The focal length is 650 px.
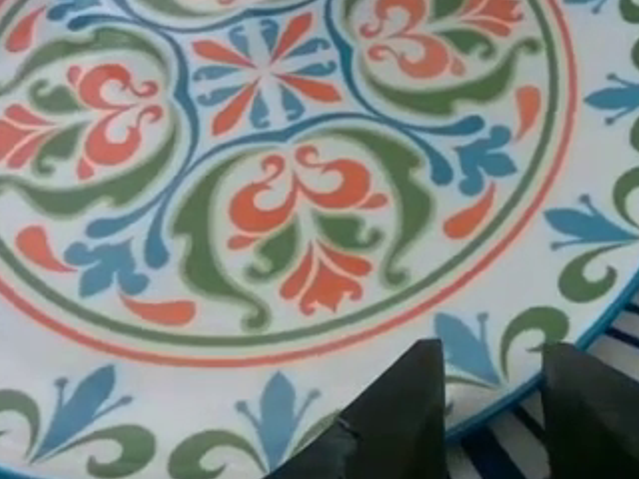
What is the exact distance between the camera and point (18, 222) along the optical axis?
15.2 cm

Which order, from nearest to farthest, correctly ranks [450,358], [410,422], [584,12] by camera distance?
[410,422] < [450,358] < [584,12]

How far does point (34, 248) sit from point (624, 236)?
12.1cm

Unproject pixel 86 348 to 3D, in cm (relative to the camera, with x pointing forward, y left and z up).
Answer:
(13.5, 4.4, -2.1)

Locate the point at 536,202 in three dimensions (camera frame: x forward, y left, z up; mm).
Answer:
(125, -43, 7)

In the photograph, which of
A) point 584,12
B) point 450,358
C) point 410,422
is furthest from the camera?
point 584,12

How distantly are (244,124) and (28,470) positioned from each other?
3.19 inches

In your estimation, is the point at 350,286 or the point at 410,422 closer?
the point at 410,422

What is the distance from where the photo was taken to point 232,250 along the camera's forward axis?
0.459 feet

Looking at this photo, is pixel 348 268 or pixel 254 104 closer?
pixel 348 268

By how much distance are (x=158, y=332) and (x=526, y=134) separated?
3.34 inches

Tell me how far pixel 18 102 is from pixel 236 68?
0.169ft

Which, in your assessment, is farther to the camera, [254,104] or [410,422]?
[254,104]

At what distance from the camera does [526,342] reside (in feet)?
0.366

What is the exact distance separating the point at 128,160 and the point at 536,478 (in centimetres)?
11.0

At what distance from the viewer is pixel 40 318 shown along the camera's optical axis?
14.0cm

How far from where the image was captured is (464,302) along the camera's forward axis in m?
0.120

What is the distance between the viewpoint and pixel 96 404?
0.421 feet

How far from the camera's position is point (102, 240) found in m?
0.147

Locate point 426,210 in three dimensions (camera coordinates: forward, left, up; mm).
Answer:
(132, -22, 6)

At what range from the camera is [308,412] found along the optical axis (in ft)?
0.384

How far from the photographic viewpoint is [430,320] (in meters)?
0.120

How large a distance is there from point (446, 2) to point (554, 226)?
0.212 feet
